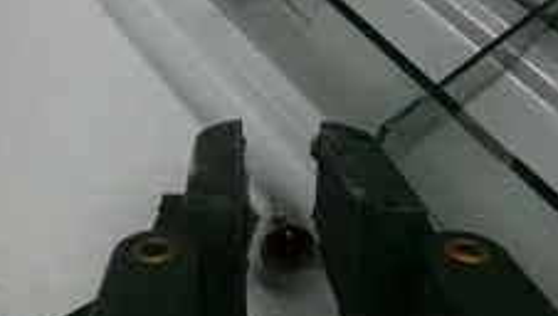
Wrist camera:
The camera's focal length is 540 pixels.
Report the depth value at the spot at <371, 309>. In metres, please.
0.076
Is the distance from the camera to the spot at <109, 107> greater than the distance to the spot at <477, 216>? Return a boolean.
true
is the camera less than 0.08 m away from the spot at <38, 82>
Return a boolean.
false
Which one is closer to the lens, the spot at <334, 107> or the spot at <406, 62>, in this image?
spot at <406, 62>
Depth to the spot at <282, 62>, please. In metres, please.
0.128
